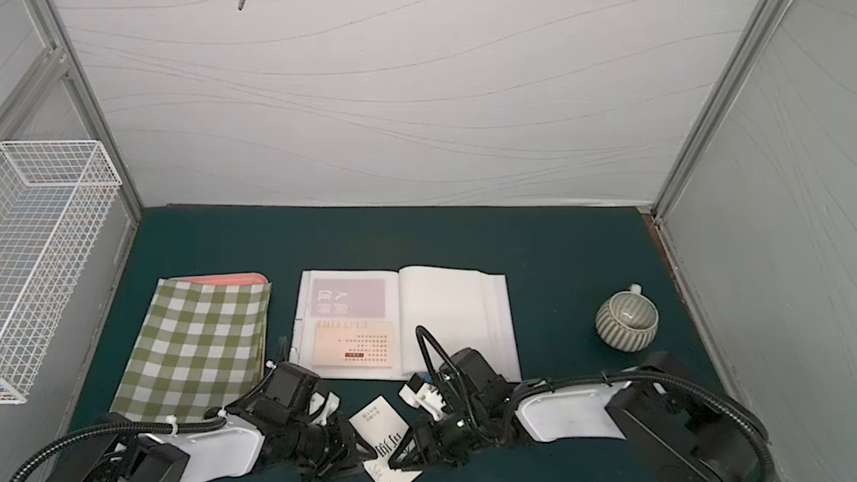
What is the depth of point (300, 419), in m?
0.760
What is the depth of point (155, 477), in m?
0.461
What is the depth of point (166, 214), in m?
1.253
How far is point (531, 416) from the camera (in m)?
0.677
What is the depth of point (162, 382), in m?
0.961
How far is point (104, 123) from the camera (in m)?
1.068
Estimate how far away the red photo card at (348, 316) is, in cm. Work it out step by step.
Endpoints: (310, 315), (385, 318)
True span ~ 14.3 cm
Apparent span = sqrt((385 - 310)**2 + (318 - 315)**2) = 75 px
Focal length ~ 550 px
Depth = focal length * true span / apparent span = 550 * 14.3 / 75 = 104.9 cm
